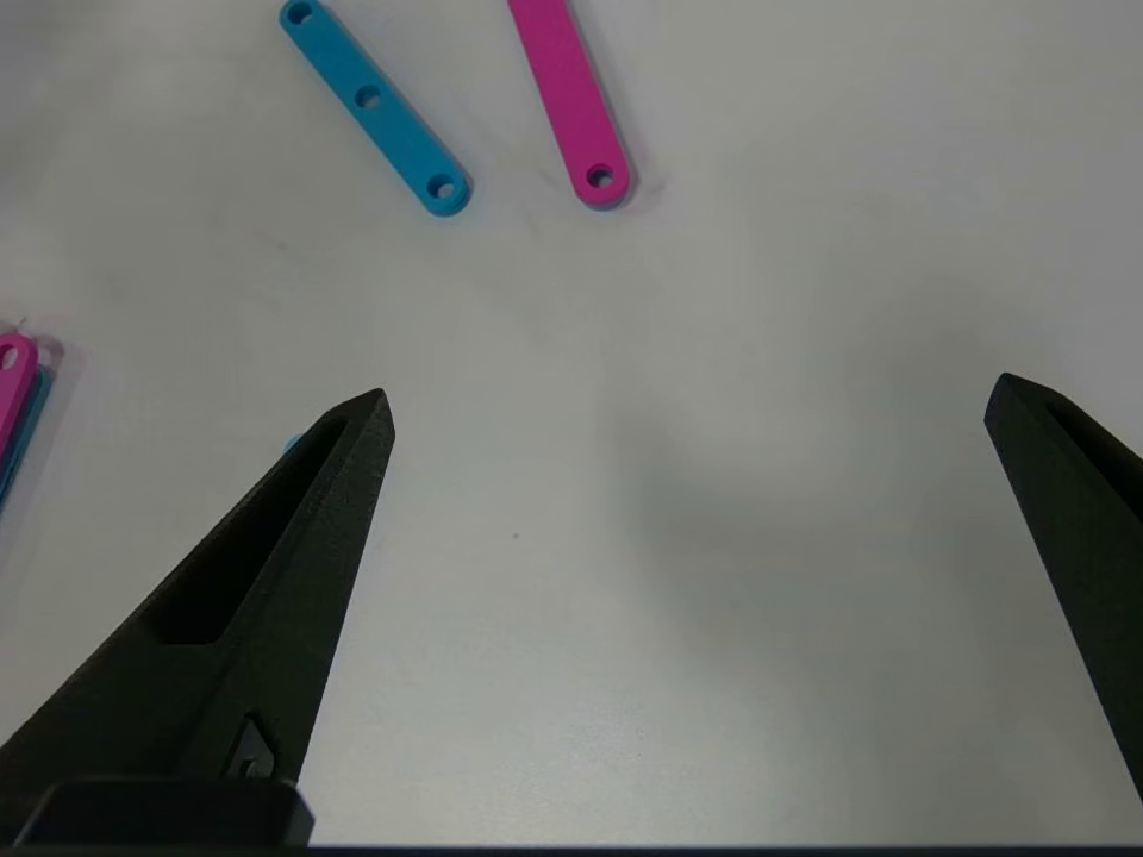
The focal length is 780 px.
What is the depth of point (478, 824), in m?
0.23
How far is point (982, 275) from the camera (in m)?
0.25
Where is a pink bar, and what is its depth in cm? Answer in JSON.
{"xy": [591, 146], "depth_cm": 26.5}
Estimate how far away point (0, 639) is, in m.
0.26
